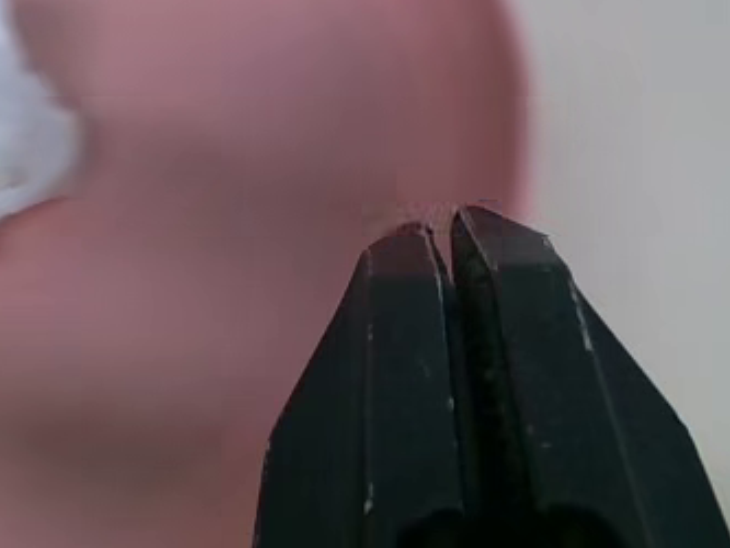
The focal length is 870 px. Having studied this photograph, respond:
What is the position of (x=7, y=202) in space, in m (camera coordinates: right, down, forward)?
(-0.058, -0.012, 0.138)

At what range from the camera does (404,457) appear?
0.063m

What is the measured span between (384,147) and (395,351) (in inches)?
3.23

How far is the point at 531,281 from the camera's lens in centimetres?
7.5

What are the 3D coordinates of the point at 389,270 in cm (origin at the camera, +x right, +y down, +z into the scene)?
(0.2, 0.0, 7.8)

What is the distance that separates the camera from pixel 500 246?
8.1cm

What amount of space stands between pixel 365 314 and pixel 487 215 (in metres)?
0.023

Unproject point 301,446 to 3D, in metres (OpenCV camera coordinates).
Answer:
(-0.005, 0.012, 0.064)

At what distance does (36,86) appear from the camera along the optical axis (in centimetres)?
14.7

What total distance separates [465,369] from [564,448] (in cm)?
1.4

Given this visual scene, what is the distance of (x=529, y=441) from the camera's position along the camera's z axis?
0.063 meters

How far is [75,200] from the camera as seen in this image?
0.143 meters

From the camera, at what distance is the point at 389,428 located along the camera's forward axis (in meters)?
0.064

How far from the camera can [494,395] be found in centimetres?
6.9

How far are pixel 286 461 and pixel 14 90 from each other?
106 mm

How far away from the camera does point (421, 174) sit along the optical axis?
0.454ft
